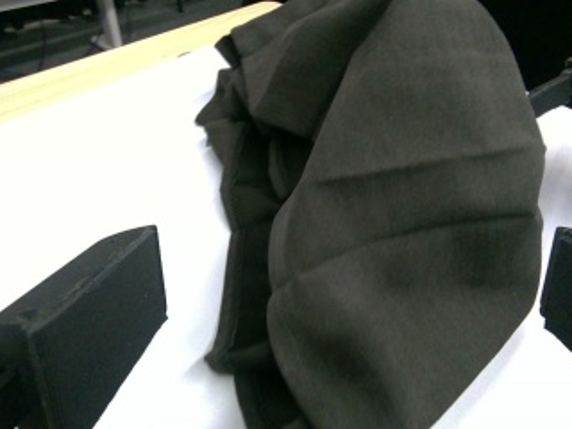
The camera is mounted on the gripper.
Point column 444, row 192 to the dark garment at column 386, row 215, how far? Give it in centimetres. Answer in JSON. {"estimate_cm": 2.9}
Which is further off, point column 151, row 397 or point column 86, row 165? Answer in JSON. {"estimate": "point column 86, row 165"}
